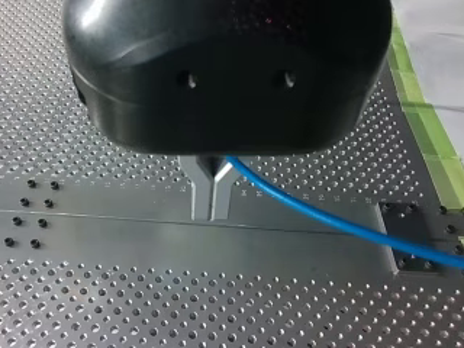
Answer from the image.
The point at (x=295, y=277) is 0 millimetres above the table.
